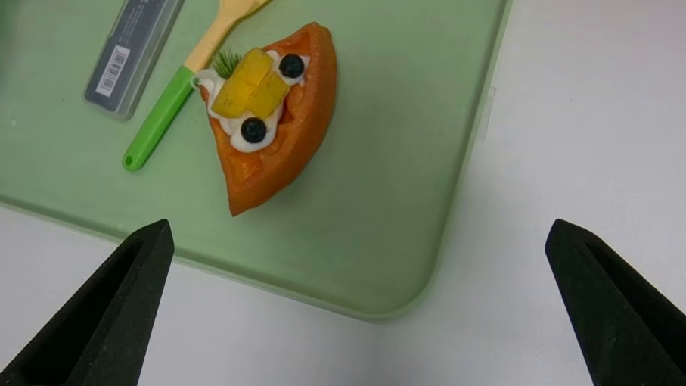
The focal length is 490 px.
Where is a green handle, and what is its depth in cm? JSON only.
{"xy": [158, 120], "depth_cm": 31.5}
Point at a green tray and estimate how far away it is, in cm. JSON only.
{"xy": [333, 245], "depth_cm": 28.4}
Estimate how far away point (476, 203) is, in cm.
26.3
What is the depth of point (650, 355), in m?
0.08
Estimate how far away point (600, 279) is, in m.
0.09
